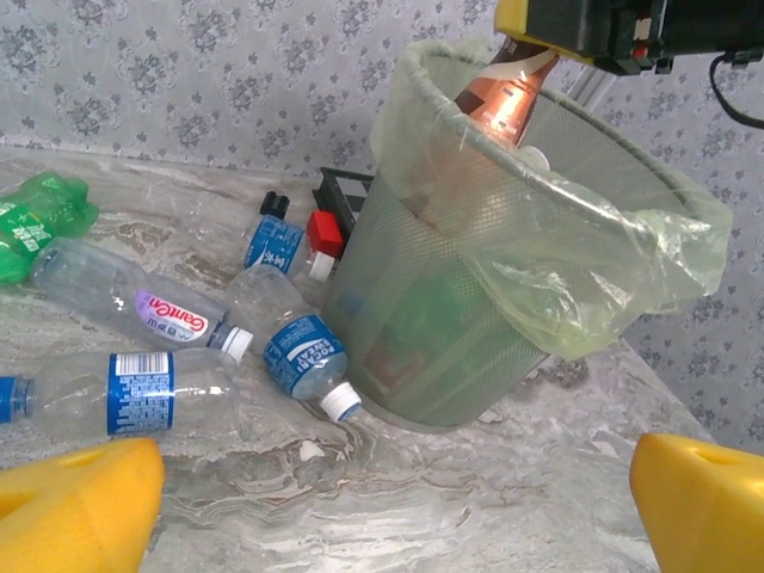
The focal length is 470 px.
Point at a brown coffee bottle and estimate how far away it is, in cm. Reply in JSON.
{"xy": [499, 98], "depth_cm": 29.5}
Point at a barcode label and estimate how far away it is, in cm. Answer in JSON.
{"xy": [145, 363], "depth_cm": 33.1}
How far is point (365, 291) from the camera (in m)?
0.403
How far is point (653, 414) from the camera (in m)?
0.642
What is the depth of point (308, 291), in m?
0.518
